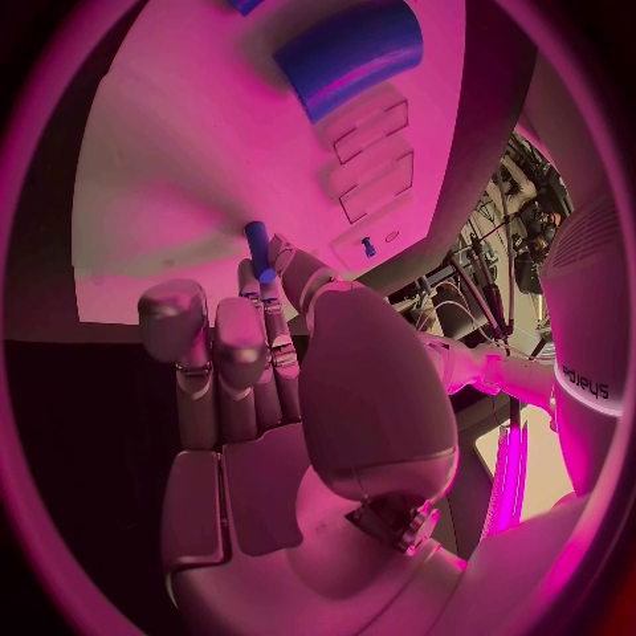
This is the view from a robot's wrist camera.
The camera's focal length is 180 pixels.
Which of the spot at x=280, y=224 and the small blue peg at x=259, y=248 is at the greater distance from the camera?
spot at x=280, y=224

how far apart the small blue peg at x=259, y=248 and the spot at x=216, y=286
I need it in metres. Digits only.
0.098

Measure the straight-line distance from the spot at x=289, y=221 to the spot at x=235, y=251. I need it in metres. Digits only.
0.056

